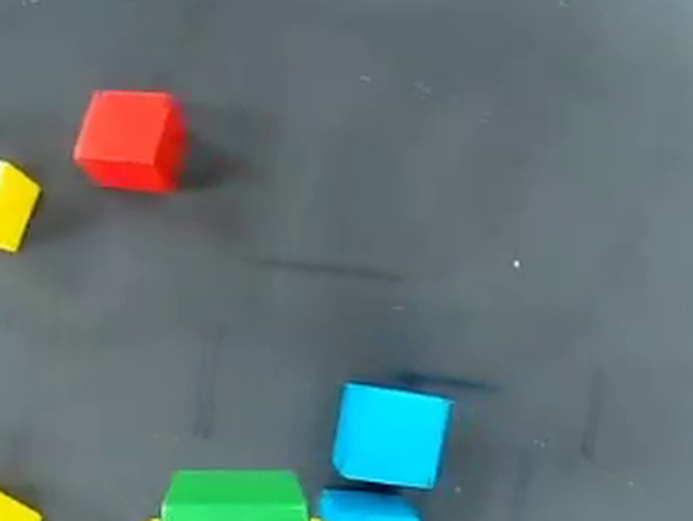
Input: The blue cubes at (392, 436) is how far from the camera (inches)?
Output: about 5.7 in
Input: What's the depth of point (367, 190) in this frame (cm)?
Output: about 19.2 cm
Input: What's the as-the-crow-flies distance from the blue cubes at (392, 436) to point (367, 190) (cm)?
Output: about 9.5 cm
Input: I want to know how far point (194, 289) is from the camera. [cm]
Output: about 17.4 cm
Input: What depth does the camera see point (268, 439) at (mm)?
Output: about 166 mm
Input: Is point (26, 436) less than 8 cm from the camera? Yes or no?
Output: no
